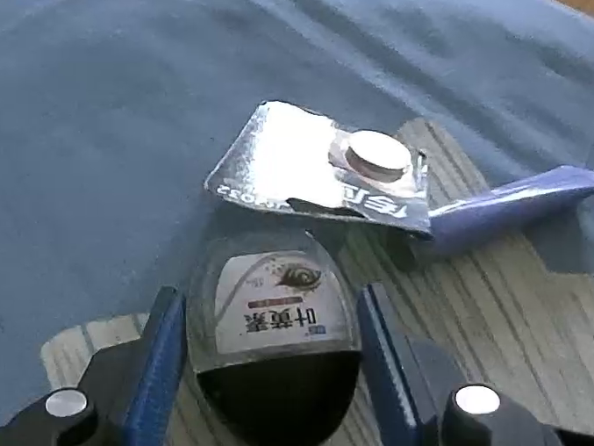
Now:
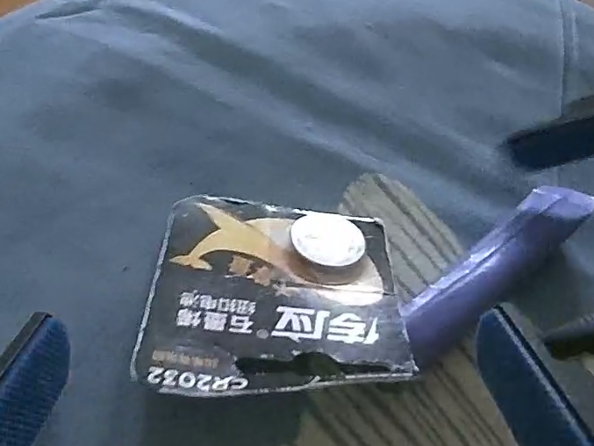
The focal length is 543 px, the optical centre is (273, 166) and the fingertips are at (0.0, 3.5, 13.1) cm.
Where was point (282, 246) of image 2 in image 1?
[342, 146]
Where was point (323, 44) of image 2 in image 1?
[402, 21]
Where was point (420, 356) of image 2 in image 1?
[437, 240]
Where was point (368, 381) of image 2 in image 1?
[391, 236]
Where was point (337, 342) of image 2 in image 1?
[371, 209]
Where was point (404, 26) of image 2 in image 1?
[474, 24]
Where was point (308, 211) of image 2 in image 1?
[367, 129]
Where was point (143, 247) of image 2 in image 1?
[229, 126]
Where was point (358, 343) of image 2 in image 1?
[388, 214]
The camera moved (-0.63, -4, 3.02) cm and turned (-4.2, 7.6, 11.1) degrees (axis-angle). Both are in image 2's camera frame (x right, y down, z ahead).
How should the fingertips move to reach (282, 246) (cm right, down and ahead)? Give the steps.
In image 1: (342, 146)
Lens distortion: small
Corrected for the turn = (342, 146) rotated by (4.2, -7.6, -11.1) degrees = (261, 100)
Parallax in y = 100 - 246 = -146 px
Pixels from centre = 100 - 166 = -66 px
Depth = (focal length × move down - pixels from centre × move ahead) / parallax = (543 × (-4) - (-66) × 3.02) / (-146) = (-2172 - (-199.32)) / (-146) = -1972.68 / (-146) = 13.5 cm
Right of the camera = (x - centre x) × depth / focal length = (282 - 273) × 13.5 / 543 = 0.2 cm
Down from the camera = (y - centre y) × depth / focal length = (246 - 166) × 13.5 / 543 = 2.0 cm
Offset = (right, down, depth) - fingertips = (0.2, 2.0, 13.5) - (0.0, 3.5, 13.1) = (0.2, -1.5, 0.4) cm
Between the fingers? maybe
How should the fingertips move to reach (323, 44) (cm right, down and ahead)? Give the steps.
In image 1: (402, 21)
Lens distortion: too large to triangulate
Depth ≈ 18.6 cm
Right of the camera = (x - centre x) × depth / focal length = (323 - 273) × 18.6 / 543 = 1.7 cm
Down from the camera = (y - centre y) × depth / focal length = (44 - 166) × 18.6 / 543 = -4.2 cm
Offset = (right, down, depth) - fingertips = (1.7, -4.2, 18.6) - (0.0, 3.5, 13.1) = (1.7, -7.7, 5.5) cm
Between the fingers? no
